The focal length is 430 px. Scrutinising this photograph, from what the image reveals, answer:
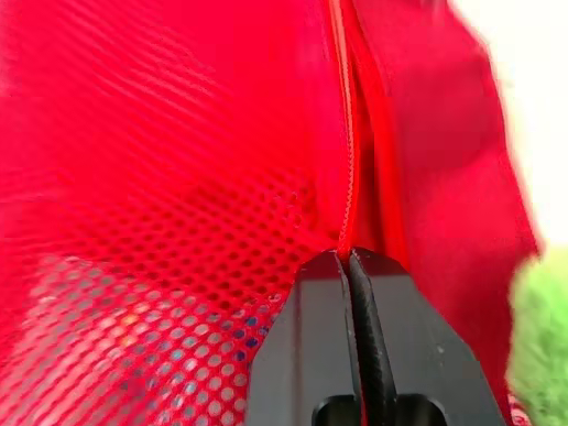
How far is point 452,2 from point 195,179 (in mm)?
119

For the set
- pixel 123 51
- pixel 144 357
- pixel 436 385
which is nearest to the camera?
pixel 436 385

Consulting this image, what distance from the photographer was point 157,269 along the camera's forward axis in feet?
0.38

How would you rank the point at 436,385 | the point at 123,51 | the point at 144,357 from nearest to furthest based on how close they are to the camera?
the point at 436,385
the point at 144,357
the point at 123,51

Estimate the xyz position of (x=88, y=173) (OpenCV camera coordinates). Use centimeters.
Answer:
(-5.7, -1.2, 12.9)

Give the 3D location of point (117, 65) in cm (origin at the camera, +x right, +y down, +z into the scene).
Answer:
(-5.3, -4.7, 14.1)

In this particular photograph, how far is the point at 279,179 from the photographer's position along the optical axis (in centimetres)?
11.7

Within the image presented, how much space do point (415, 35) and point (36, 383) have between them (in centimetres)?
15.2

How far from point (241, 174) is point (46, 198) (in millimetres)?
58

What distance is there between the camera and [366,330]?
7.0cm

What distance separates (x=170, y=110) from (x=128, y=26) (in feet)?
0.13

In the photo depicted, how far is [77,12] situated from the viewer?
15.0 cm

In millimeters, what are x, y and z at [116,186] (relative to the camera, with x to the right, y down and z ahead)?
(-48, -7, 125)

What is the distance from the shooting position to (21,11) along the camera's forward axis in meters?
0.15

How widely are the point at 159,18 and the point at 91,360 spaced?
4.31 inches

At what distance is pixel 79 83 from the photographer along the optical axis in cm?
14.1

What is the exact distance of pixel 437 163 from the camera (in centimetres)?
12.6

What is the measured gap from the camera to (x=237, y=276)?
0.11 metres

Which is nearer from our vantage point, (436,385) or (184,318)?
(436,385)

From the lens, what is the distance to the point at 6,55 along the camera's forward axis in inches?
5.78

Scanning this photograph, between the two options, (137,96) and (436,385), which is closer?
(436,385)

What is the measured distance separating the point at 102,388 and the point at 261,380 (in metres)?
0.06
